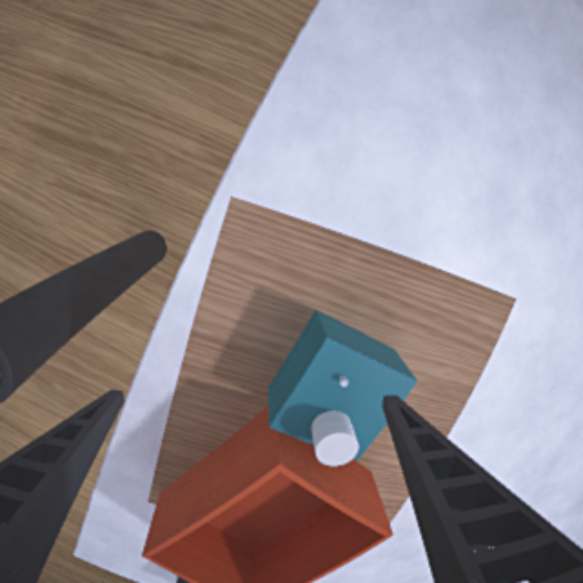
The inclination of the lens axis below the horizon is 73 degrees.
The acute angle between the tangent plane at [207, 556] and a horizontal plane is 90 degrees.
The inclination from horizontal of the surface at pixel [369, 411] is 0 degrees.
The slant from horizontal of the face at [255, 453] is 90 degrees.
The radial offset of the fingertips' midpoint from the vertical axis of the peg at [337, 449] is 12.8 centimeters.
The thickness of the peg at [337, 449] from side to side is 3.0 centimeters.
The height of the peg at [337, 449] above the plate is 2.8 centimeters.
